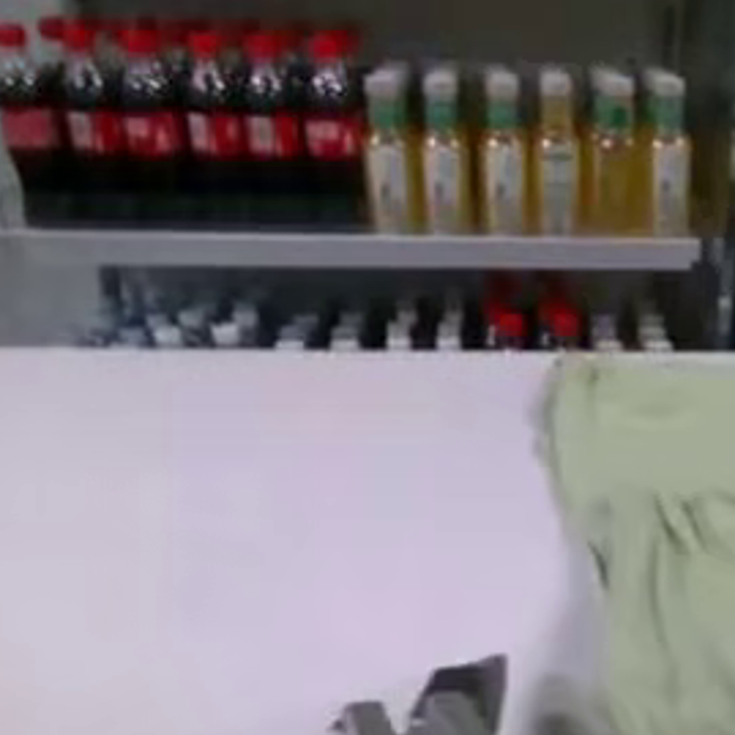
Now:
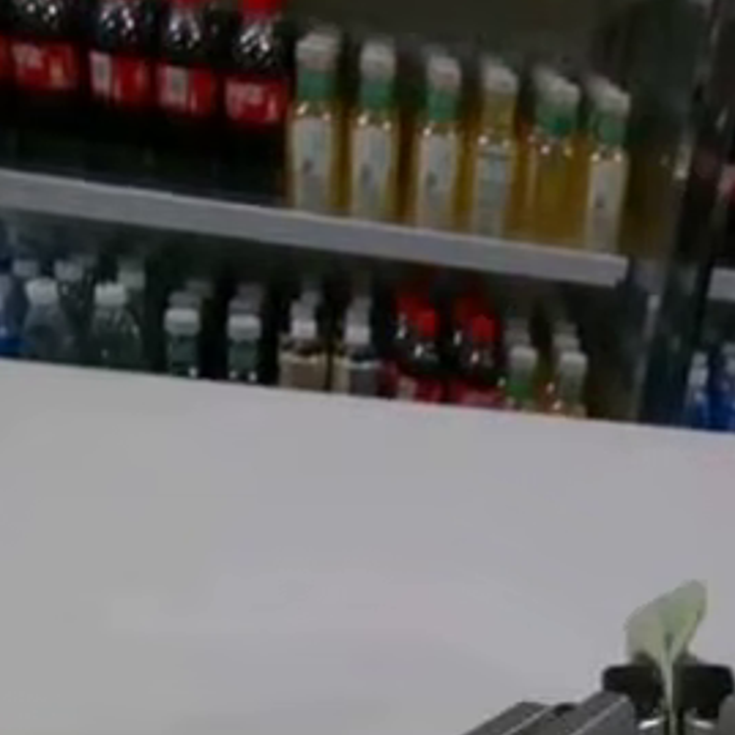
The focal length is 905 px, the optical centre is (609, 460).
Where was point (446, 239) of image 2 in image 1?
[521, 242]
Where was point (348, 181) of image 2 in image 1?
[424, 200]
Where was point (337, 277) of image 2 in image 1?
[430, 297]
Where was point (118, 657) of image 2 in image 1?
[131, 558]
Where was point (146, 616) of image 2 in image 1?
[160, 528]
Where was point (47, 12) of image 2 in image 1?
[151, 86]
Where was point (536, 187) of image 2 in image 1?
[602, 181]
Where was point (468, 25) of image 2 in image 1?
[532, 39]
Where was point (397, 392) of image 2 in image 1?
hidden
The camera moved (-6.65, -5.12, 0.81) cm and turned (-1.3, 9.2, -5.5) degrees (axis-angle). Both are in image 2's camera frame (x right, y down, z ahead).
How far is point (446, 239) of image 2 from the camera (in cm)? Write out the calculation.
Match in image 1: (521, 242)
Lens distortion: small
Without the rotation = (521, 242) rotated by (1.3, -9.2, 5.5) degrees = (393, 199)
Parallax in x = 393 − 446 = -53 px
Pixels from centre = 393 − 609 = -216 px
Depth = (focal length × move right − pixels from centre × move ahead) ÷ parallax = (905 × (-6.65) − (-216) × 0.81) ÷ (-53) = (-6018.25 − (-174.96)) ÷ (-53) = -5843.29 ÷ (-53) = 110.3 cm
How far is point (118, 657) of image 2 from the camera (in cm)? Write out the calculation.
Match in image 1: (131, 558)
Lens distortion: small
Without the rotation = (131, 558) rotated by (1.3, -9.2, 5.5) degrees = (-80, 488)
Parallax in x = -80 − 118 = -198 px
Pixels from centre = -80 − 609 = -689 px
Depth = (focal length × move right − pixels from centre × move ahead) ÷ parallax = (905 × (-6.65) − (-689) × 0.81) ÷ (-198) = (-6018.25 − (-558.09)) ÷ (-198) = -5460.16 ÷ (-198) = 27.6 cm
